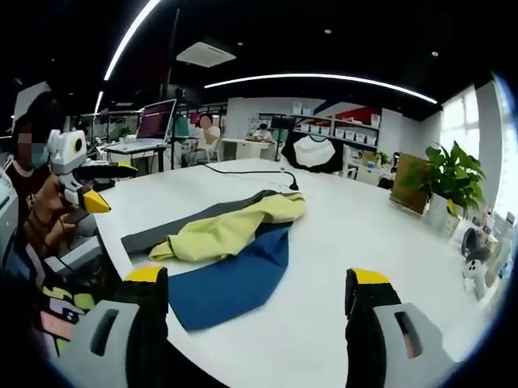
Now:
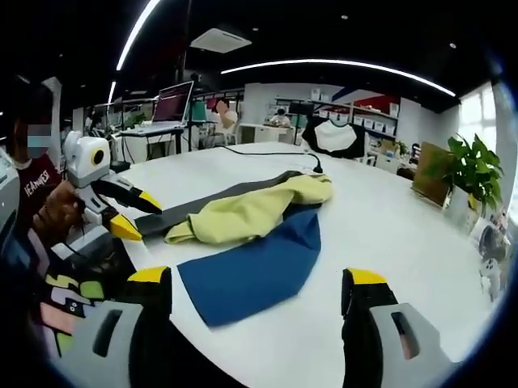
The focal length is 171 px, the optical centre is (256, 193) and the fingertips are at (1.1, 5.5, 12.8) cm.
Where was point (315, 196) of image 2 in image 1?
[285, 215]
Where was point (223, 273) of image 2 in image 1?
[199, 286]
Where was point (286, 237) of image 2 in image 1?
[257, 254]
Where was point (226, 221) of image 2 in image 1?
[201, 241]
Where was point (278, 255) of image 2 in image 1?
[248, 271]
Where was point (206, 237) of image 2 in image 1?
[184, 255]
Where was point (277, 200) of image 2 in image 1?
[248, 221]
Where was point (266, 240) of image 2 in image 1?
[238, 258]
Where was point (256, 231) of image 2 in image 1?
[229, 250]
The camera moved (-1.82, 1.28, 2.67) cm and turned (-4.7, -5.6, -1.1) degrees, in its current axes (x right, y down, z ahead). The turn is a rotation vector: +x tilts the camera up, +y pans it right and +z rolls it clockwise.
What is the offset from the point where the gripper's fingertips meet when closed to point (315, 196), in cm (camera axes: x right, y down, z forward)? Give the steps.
Match in image 1: (285, 215)
Lens distortion: too large to triangulate
Depth by eye ≈ 30.1 cm
Right of the camera ≈ 10.7 cm
Down from the camera ≈ 0.4 cm
From the fingertips = (right, down, depth) − fingertips = (10.7, 0.4, 30.1) − (1.1, 5.5, 12.8) = (9.6, -5.1, 17.3) cm
Would closing now pinch that exact spot? no
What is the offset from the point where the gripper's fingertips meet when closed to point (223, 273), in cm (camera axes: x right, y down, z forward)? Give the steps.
Match in image 1: (199, 286)
Lens distortion: too large to triangulate
Depth by eye ≈ 17.2 cm
Right of the camera ≈ -3.7 cm
Down from the camera ≈ 8.8 cm
From the fingertips = (right, down, depth) − fingertips = (-3.7, 8.8, 17.2) − (1.1, 5.5, 12.8) = (-4.8, 3.3, 4.4) cm
Would closing now pinch that exact spot? no
